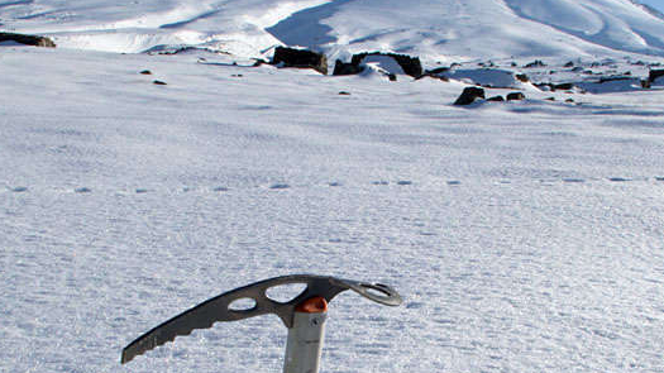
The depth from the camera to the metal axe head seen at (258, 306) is 78.0cm.
